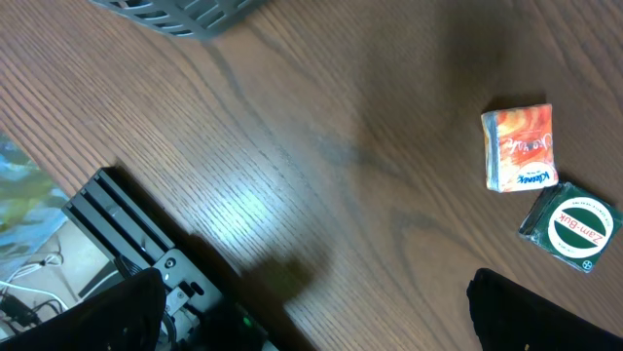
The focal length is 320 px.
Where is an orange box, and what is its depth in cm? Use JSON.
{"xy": [518, 128], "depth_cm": 27.0}
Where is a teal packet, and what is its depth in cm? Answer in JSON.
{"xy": [571, 223], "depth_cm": 28.2}
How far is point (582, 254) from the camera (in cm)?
28.4
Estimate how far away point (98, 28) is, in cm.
31.2
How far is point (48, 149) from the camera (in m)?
0.324
